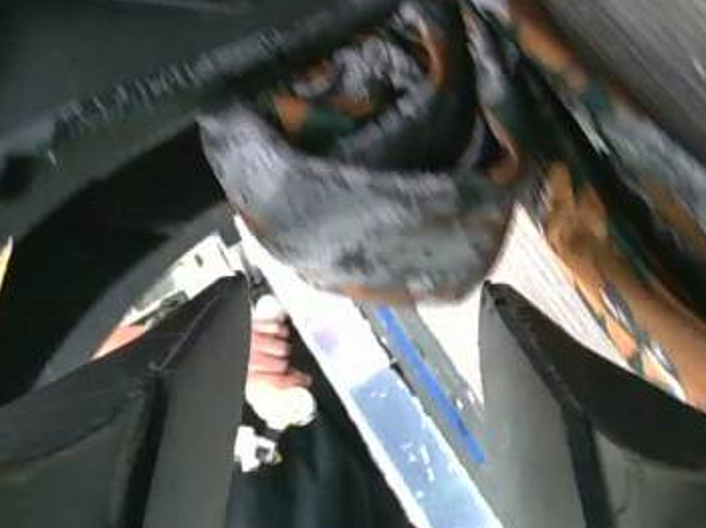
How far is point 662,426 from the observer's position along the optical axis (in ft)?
0.26

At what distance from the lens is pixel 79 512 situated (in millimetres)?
67

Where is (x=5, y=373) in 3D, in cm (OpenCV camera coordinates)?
(-6.5, 2.0, 15.1)

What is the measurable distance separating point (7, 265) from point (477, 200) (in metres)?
0.10

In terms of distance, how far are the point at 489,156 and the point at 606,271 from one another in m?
0.03

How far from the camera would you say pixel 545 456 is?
0.294ft

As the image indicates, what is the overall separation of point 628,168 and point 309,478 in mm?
953

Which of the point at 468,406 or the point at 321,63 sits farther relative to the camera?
the point at 468,406

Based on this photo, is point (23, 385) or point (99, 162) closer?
point (99, 162)

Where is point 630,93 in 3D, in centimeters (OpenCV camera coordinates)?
(4.3, -2.6, 11.9)

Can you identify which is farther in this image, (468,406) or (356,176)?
(468,406)

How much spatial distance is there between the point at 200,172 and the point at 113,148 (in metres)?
0.04

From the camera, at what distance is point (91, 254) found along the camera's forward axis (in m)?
0.16

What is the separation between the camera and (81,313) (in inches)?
6.05

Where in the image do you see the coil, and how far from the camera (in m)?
(372, 194), 0.122 m

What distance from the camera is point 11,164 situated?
0.354ft

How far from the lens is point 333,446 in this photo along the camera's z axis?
105.3 cm

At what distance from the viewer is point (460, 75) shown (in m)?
0.13
